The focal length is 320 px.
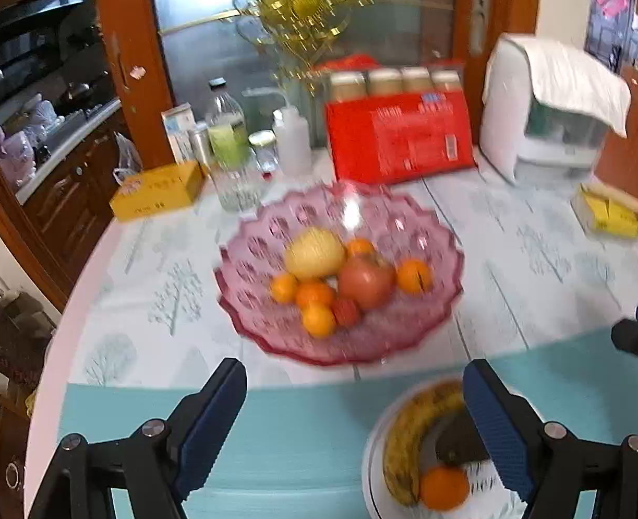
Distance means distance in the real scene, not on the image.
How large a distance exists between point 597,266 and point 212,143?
2.375 ft

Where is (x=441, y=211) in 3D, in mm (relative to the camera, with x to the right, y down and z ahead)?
(199, -81, 495)

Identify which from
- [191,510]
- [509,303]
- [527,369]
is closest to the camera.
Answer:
[191,510]

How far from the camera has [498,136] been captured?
1.702ft

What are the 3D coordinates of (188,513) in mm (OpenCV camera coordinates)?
(-138, 244, 223)

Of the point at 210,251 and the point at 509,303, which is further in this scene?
the point at 210,251

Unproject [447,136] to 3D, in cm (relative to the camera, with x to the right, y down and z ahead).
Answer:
(22.5, -22.4, 51.3)

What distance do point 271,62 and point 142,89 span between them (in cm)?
28.3

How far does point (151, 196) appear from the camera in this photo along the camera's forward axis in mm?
542

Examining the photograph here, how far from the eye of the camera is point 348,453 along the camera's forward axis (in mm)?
263

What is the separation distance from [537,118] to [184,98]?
2.286 ft

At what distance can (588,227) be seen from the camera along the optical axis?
0.42m

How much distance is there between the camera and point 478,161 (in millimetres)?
605

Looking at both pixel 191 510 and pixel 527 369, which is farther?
pixel 527 369

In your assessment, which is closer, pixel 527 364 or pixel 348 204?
pixel 527 364

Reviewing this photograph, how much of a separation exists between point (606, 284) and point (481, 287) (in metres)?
0.24

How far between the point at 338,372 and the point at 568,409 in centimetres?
27.2

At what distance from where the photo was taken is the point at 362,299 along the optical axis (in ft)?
1.12

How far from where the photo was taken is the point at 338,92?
0.46 metres

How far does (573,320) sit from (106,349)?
2.098 feet

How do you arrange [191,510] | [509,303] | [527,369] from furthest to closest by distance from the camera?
[509,303] > [527,369] > [191,510]

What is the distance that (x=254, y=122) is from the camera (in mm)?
615

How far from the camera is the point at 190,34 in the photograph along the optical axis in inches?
19.67
